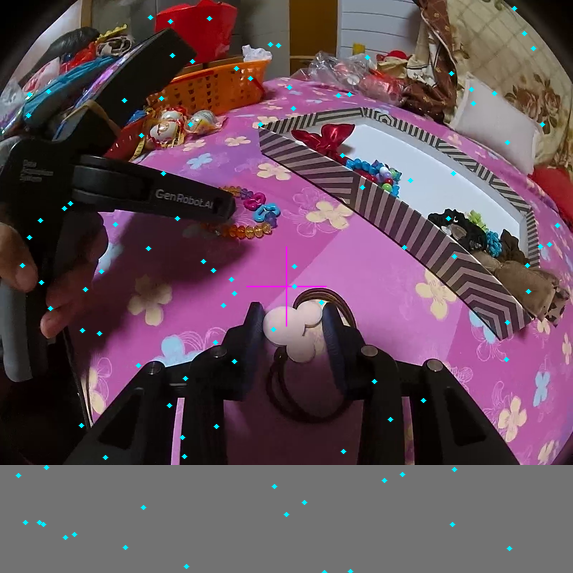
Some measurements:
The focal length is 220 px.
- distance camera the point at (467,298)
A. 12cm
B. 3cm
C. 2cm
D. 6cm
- A
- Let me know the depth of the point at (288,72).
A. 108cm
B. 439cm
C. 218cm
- A
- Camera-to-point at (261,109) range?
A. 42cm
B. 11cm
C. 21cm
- A
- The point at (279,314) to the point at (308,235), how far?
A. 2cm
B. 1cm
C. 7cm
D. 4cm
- C
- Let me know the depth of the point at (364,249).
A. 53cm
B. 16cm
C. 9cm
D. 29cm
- B
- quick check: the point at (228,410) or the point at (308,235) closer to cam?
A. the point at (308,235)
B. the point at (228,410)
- B
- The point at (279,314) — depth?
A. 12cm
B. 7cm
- A
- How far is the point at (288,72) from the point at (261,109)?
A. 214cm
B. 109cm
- B
